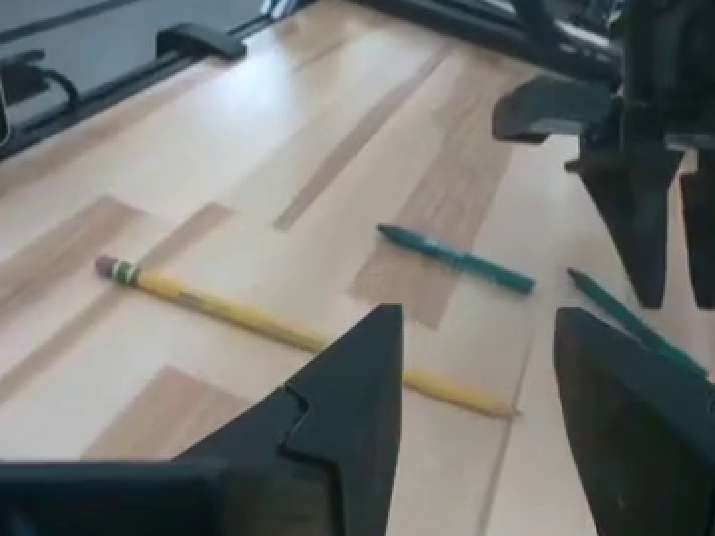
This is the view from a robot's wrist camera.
Query: Going from the top of the image toward the bottom, which do you get to later: the green pen located at <407, 238> or the yellow pencil located at <469, 397>?
1: the yellow pencil 2: the green pen
Result: 1
Query: Suppose a robot drags the yellow pencil located at <469, 397> a little to the left. Relative to the image, is that toward the centre or away from the centre?
1: toward the centre 2: away from the centre
Result: 1
Query: Suppose a camera move to centre the yellow pencil located at <469, 397> is too small. Which side of centre will the yellow pencil located at <469, 397> still be on, right or left?
1: left 2: right
Result: 2
